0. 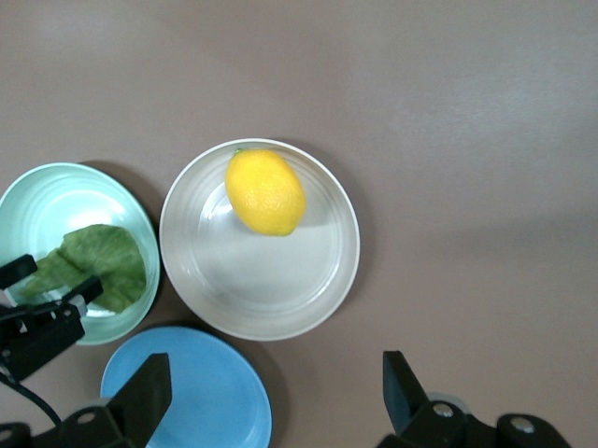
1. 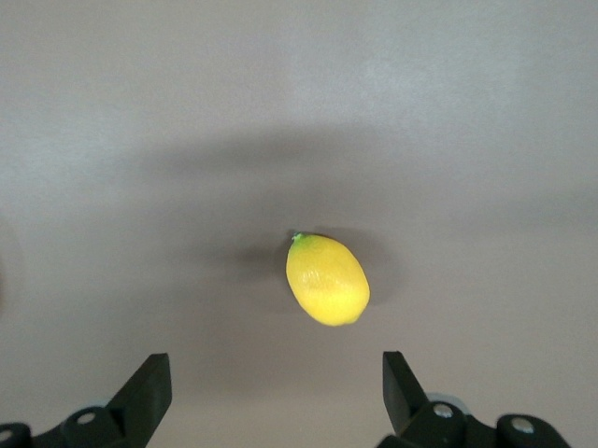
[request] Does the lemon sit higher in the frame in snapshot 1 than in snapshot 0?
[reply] no
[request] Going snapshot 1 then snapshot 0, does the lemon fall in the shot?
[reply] no
